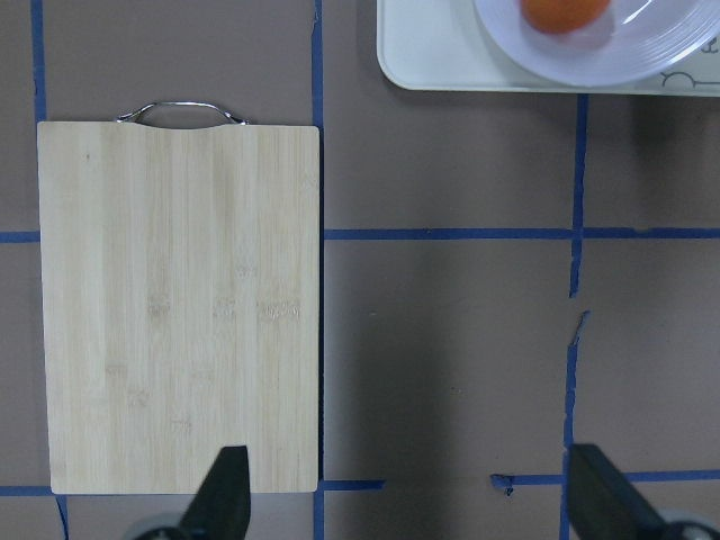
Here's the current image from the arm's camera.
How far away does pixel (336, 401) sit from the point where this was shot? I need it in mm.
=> 484 millimeters
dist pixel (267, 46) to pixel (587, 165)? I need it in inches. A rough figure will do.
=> 12 inches
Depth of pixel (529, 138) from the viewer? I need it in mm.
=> 469 millimeters
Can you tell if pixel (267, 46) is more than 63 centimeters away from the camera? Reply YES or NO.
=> NO
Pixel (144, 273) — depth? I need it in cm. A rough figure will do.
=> 45 centimeters
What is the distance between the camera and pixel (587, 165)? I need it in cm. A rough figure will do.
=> 47 centimeters
